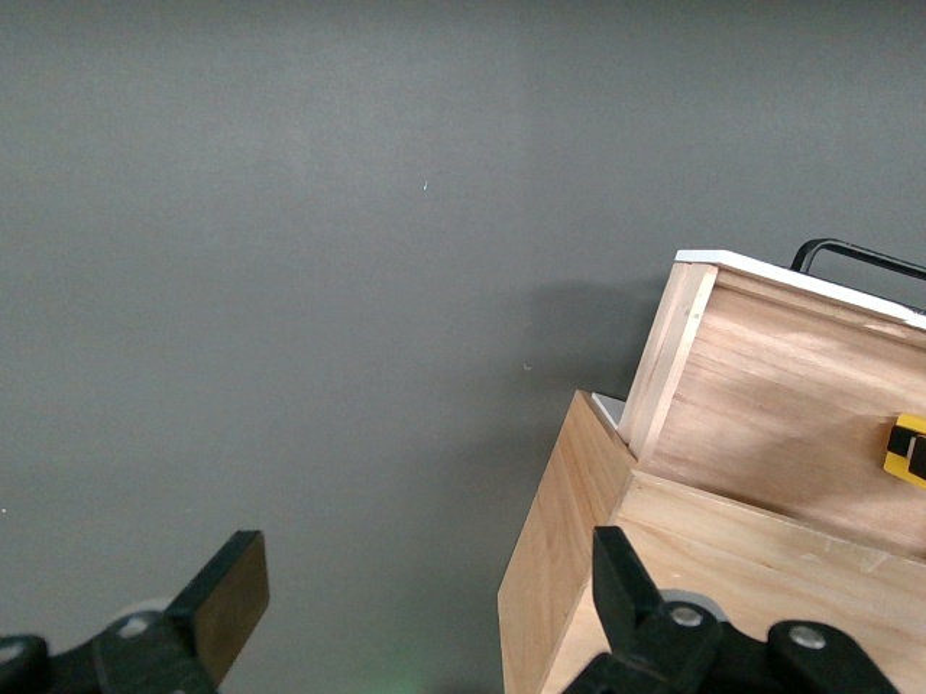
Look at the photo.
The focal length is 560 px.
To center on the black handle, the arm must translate right.
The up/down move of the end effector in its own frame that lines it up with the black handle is 12 centimeters up.
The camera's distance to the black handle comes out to 40 centimeters.
